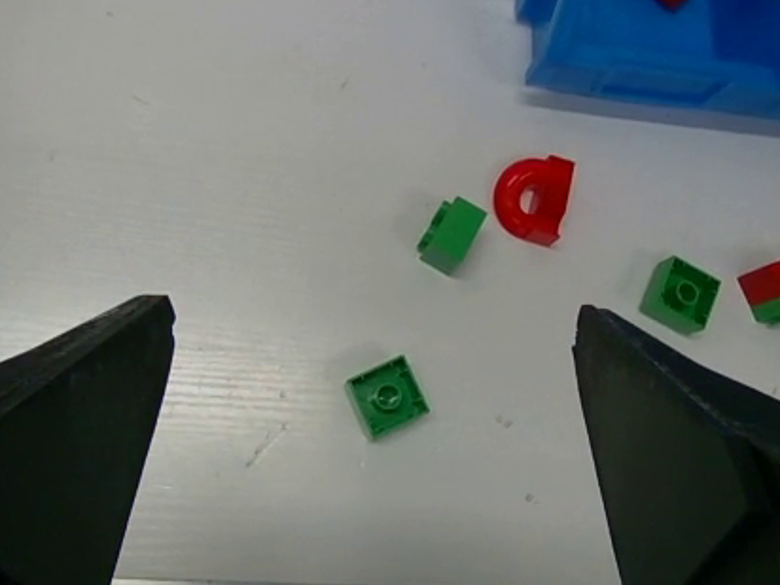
Q: If the gripper were moved 6 centimetres forward, would its fingertips pass beyond the green square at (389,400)? Format: JSON
A: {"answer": false}
Q: left or right: gripper position relative to the small green brick at (678,300) in the image? Format: JSON
A: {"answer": "left"}
Q: in this photo, which way does the small green brick at (678,300) have to slide to end up at the green square: right or left? Format: JSON
A: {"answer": "left"}
